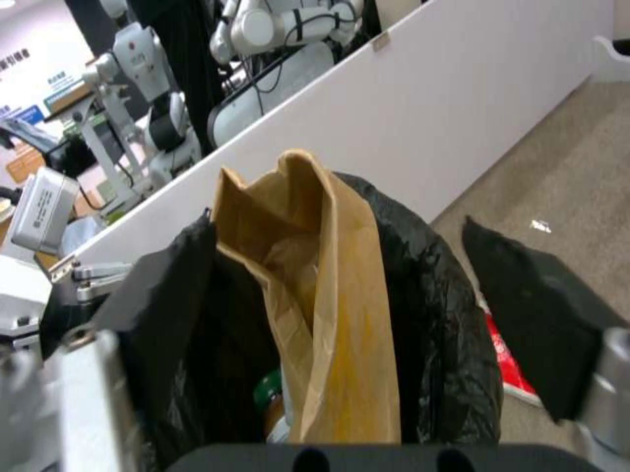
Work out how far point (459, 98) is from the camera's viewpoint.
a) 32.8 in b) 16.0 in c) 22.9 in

a

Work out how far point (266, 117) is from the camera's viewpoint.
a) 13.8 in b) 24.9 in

b

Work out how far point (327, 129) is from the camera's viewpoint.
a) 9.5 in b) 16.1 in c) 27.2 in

c

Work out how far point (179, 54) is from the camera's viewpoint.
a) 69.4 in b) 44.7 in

a

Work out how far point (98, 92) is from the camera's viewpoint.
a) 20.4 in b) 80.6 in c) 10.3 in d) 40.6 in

b

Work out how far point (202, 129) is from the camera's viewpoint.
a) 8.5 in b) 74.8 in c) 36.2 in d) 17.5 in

b

